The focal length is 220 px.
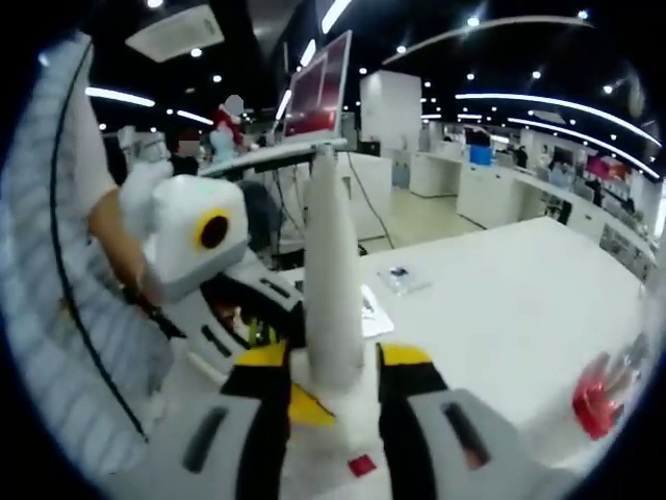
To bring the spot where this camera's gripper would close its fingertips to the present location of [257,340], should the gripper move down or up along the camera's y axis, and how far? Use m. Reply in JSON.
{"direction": "down", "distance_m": 0.047}

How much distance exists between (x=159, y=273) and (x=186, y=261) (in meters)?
0.02

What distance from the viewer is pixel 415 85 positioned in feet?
11.32

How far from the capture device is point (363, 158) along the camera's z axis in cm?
172.8

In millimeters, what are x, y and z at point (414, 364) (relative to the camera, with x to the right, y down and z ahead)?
(33, 48, 77)

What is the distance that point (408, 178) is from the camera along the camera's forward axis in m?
3.61

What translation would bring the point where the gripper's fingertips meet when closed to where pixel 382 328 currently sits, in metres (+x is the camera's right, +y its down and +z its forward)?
(0.042, 0.034, 0.100)

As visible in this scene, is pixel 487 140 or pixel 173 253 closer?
pixel 173 253

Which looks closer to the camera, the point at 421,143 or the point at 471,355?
the point at 471,355

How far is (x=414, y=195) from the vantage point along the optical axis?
3410 millimetres

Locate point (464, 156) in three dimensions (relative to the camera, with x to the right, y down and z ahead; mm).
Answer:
(1773, -1246, 2390)

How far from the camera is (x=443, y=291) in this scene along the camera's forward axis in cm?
27.4

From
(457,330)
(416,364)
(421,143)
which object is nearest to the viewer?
(416,364)

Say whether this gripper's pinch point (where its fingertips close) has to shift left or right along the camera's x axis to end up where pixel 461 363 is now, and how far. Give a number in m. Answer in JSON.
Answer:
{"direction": "right", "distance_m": 0.118}

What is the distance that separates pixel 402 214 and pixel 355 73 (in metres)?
3.63

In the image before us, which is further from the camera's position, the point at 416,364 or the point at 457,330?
the point at 457,330

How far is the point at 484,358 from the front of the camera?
0.17 metres

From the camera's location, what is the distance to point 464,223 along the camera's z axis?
232.8 cm

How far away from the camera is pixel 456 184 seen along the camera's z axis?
10.650ft

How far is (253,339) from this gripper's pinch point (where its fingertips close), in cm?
14.4

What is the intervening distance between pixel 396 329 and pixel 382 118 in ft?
14.55

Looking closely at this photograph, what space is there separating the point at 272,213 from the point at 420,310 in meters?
1.36

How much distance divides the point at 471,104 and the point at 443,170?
3091 millimetres

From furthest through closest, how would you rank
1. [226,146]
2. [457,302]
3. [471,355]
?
[226,146] > [457,302] > [471,355]

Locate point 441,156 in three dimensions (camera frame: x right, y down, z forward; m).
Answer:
(1.573, -1.341, 2.712)

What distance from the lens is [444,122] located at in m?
4.33

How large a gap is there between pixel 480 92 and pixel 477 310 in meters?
5.69
